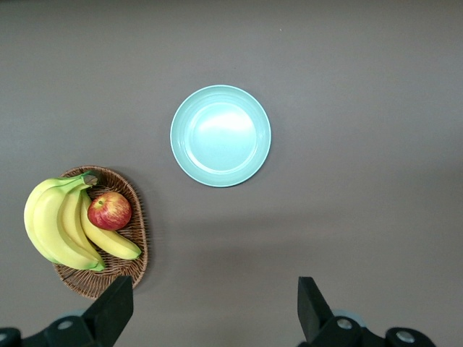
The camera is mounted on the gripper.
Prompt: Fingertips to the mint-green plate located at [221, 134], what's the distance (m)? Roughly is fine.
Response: Distance from the claw tips to the mint-green plate located at [221, 134] is estimated at 0.43m.

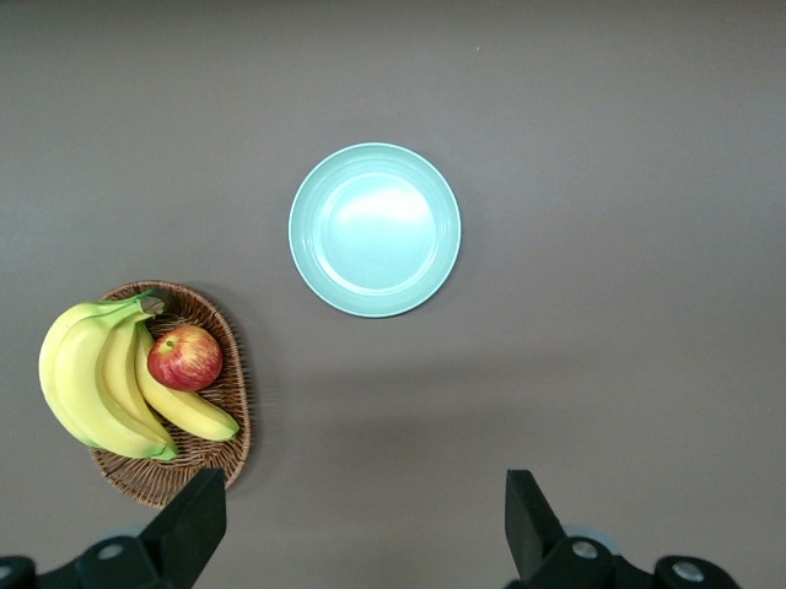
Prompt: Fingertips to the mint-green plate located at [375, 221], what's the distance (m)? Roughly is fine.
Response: Distance from the claw tips to the mint-green plate located at [375, 221] is estimated at 0.42m.

